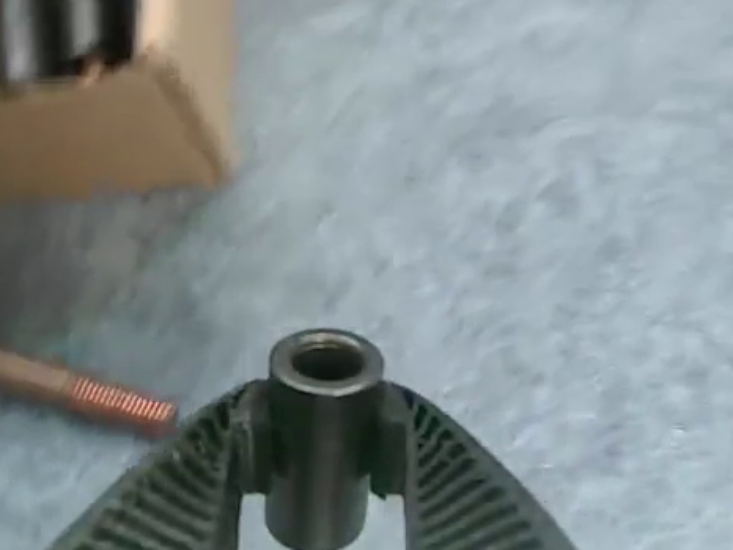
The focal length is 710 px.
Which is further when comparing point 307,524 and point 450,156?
point 450,156

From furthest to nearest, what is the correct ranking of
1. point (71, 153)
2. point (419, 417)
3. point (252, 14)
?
point (252, 14), point (71, 153), point (419, 417)

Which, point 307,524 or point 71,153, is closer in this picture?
point 307,524

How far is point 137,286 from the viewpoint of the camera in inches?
8.08

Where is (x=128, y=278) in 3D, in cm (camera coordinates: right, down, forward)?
(-6.7, 0.1, 20.6)

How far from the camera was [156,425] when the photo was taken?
0.626 ft

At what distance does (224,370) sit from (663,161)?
139 millimetres

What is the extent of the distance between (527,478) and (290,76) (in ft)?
0.447

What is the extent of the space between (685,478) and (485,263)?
0.252 ft

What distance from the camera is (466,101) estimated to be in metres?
0.212

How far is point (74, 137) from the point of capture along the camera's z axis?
0.557ft

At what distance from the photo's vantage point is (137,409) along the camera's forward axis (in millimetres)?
191

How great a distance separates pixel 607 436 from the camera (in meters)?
0.185

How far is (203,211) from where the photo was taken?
0.687ft

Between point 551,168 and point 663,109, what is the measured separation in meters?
0.038

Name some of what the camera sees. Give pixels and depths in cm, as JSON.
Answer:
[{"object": "black sleeve", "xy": [318, 442], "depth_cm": 11.5}, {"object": "bolt", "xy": [35, 373], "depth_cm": 19.3}]

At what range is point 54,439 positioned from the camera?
0.198 meters

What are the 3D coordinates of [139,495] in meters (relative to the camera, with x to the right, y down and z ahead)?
(-0.030, 0.029, 0.096)
